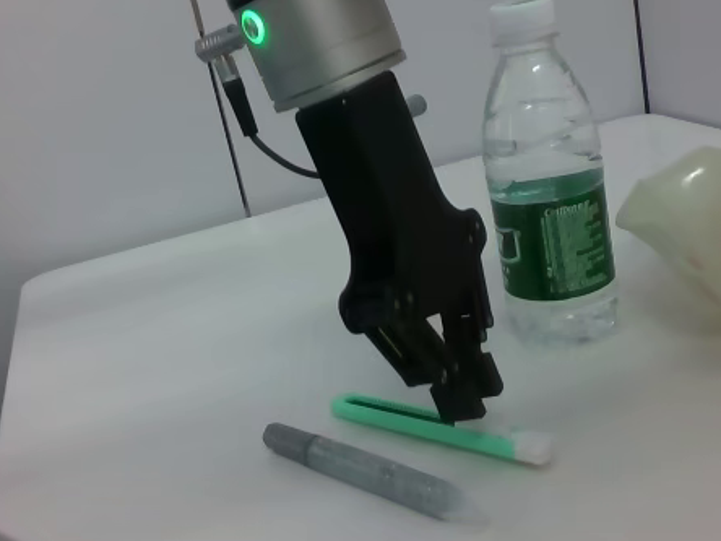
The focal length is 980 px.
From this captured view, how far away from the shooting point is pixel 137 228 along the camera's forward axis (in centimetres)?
86.1

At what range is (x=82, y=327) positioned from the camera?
2.270 ft

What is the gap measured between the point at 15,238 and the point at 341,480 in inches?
19.74

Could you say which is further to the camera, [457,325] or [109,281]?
[109,281]

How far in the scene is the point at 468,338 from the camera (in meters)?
0.41

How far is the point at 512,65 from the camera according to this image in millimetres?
482

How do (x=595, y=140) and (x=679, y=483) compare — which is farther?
(x=595, y=140)

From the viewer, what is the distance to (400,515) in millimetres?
407

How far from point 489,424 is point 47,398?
27.4cm

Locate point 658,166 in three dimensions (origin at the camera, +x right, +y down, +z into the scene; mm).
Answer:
(239, -83, 783)

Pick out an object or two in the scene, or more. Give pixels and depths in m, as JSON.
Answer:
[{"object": "green-and-white art knife", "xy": [437, 428], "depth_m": 0.452}, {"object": "bottle", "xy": [548, 182], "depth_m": 0.485}]

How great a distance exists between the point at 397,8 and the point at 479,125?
13.5 centimetres

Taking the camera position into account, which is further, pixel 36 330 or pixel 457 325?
pixel 36 330

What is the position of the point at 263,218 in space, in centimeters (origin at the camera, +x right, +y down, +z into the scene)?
(-8.5, -4.6, 86.1)

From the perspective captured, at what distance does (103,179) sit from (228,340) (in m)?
0.29

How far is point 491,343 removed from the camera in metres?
0.54

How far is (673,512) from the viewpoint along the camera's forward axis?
37.5cm

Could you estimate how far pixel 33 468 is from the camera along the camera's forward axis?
51.1 centimetres
